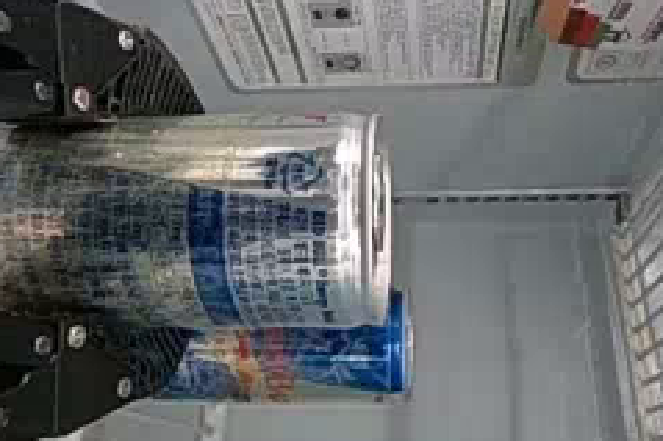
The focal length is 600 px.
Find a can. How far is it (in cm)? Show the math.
Location: (198, 223)
Edge pixels: (140, 120), (140, 325)
Apparent size = 325 - 120 = 205 px
Physical size ≈ 5.1 cm
Depth = focal length · physical size / apparent size = 600 · 5.1 / 205 = 14.9 cm
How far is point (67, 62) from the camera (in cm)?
13.1
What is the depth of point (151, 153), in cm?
14.3
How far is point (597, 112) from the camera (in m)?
0.340
